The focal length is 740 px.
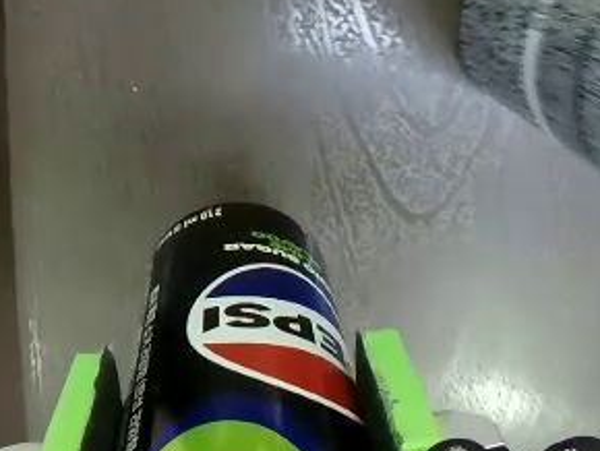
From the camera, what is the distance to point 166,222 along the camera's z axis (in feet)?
0.783

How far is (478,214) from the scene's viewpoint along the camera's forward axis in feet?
0.829

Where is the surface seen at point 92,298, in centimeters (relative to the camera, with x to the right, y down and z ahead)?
(-7.1, 2.6, 24.8)

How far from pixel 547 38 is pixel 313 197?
0.341ft

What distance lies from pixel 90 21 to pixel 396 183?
11.0cm

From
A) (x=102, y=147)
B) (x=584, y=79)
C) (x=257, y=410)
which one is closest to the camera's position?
(x=257, y=410)

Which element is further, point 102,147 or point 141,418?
point 102,147

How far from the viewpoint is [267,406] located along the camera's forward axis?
11.6 centimetres

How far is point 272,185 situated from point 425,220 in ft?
0.178

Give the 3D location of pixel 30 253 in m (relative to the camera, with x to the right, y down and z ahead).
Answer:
(-0.090, 0.010, 0.238)

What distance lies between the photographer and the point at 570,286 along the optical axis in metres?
0.272

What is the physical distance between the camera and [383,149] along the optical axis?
23.8cm

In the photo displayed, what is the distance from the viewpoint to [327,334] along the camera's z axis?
145 mm

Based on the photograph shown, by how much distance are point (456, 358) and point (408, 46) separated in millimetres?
121

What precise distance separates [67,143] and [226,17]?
0.208ft

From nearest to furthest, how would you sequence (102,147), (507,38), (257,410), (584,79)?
(257,410)
(584,79)
(507,38)
(102,147)

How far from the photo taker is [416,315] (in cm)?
26.7

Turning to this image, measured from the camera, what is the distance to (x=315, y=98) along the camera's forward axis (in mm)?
227

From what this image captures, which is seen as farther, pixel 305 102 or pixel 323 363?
pixel 305 102

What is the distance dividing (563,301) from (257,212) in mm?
143

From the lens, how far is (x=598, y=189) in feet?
0.838

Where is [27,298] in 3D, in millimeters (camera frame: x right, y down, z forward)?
(-93, 26, 245)

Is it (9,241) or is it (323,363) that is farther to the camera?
(9,241)
